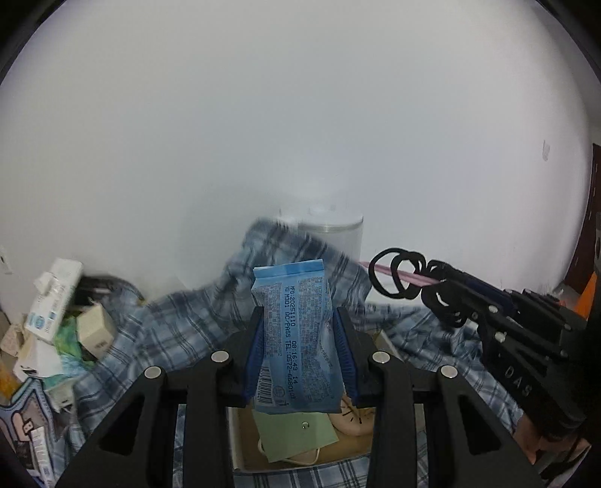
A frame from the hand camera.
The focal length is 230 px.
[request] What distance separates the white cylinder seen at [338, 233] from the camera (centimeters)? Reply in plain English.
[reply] Somewhere near 30.8 centimeters.
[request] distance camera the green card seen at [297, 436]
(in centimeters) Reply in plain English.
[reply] 20.2 centimeters, roughly.
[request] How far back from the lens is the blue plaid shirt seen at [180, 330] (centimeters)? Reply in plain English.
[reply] About 30.9 centimeters.
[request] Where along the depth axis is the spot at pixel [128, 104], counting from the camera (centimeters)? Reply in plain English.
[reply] 25.0 centimeters, roughly.
